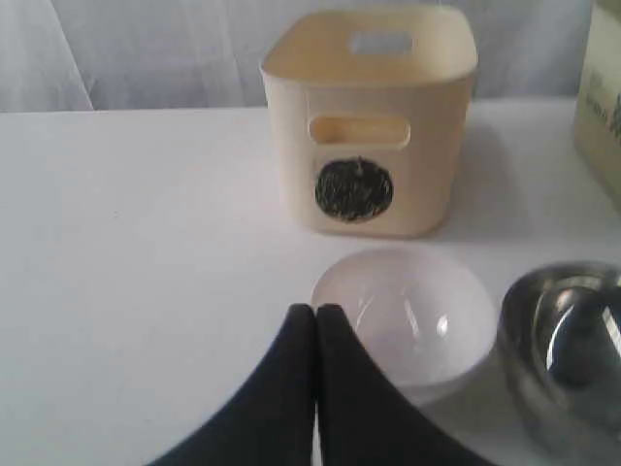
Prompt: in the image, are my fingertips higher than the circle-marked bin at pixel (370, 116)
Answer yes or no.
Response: No.

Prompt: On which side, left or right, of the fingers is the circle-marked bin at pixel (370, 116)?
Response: It's right for the circle-marked bin at pixel (370, 116).

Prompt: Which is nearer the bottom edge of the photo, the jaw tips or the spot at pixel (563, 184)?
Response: The jaw tips are closer to the bottom edge than the spot at pixel (563, 184).

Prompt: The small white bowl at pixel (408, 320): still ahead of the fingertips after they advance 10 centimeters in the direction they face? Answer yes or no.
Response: Yes.

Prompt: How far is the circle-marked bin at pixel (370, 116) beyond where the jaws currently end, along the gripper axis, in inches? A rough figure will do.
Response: That'd be 10 inches.

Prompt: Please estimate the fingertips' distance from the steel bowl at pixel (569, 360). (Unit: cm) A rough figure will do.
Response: 21 centimeters from the fingertips.

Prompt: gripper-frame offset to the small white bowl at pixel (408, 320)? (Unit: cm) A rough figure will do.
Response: Go 7 centimeters to the right, 12 centimeters down and 20 centimeters forward.

